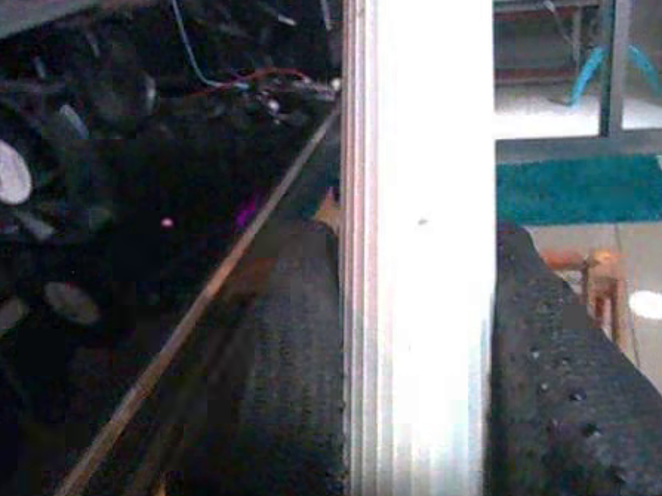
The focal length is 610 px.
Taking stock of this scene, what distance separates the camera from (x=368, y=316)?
72 mm

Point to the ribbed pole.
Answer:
[418, 227]

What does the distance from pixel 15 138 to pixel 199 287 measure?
0.618 feet

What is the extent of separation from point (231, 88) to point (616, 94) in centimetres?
132.2

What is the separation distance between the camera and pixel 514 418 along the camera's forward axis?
2.51 inches

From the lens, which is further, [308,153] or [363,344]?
[308,153]

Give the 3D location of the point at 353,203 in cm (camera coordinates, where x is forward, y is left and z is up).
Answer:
(7.7, -0.3, 0.6)

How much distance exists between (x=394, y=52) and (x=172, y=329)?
0.340 m

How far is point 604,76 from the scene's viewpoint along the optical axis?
160.7 cm

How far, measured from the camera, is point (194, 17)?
26.93 inches

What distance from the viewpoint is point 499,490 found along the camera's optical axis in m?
0.065

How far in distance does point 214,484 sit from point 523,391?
0.033 m

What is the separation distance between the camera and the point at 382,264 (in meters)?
0.072

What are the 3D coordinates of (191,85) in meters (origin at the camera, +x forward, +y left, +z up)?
(0.716, 0.170, 0.197)

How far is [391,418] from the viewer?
69mm

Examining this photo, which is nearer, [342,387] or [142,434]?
[342,387]

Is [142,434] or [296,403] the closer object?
[296,403]

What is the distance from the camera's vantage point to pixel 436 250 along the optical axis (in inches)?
2.80
